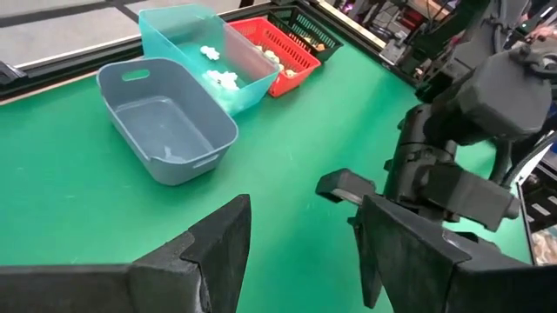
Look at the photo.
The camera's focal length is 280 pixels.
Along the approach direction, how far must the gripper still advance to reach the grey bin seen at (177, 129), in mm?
261 mm
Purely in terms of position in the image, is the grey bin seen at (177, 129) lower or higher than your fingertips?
higher
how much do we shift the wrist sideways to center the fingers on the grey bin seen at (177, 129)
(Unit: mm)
left by 147 mm
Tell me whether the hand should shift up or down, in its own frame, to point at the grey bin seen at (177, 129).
down
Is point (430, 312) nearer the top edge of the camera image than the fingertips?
no
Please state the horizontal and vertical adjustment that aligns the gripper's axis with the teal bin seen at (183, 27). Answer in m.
left by 0.170 m / up by 0.101 m
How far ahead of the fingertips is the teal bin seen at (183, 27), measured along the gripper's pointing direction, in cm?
40.1 cm
